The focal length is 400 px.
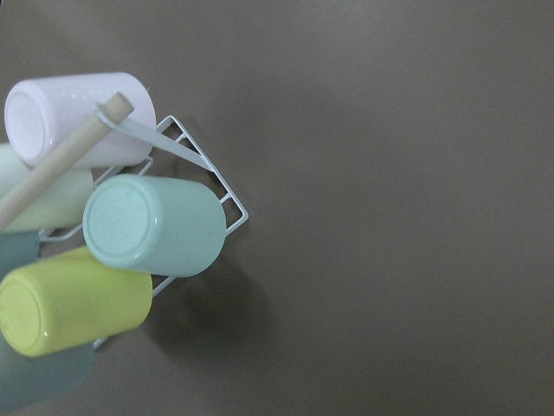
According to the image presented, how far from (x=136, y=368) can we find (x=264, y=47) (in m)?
0.350

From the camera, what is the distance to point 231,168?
0.406 metres

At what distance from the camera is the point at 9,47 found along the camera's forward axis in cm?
46.7

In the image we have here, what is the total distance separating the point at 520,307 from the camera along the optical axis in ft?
1.138

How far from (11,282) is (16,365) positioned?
0.066 metres

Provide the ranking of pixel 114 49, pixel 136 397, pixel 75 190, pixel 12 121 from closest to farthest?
pixel 12 121
pixel 75 190
pixel 136 397
pixel 114 49

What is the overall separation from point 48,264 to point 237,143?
207 mm

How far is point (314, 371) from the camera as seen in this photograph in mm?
372

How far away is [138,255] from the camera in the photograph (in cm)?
26.5

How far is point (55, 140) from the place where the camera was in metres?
0.277

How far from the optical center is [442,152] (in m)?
0.372

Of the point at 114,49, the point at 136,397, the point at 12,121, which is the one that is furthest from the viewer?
the point at 114,49

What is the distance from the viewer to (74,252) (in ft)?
0.951

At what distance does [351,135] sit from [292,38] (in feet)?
0.391

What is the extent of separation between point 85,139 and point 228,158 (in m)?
0.159

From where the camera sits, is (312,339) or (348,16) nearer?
(312,339)

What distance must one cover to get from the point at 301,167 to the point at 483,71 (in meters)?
0.190

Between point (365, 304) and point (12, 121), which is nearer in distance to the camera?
point (12, 121)

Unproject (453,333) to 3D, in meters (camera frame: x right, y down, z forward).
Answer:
(0.155, 0.108, 0.354)

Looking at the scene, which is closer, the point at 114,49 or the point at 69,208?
the point at 69,208

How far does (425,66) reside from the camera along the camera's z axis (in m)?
0.383

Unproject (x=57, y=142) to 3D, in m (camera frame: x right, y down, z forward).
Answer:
(-0.152, -0.047, 0.278)

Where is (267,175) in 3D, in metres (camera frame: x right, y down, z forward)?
(-0.010, -0.035, 0.399)
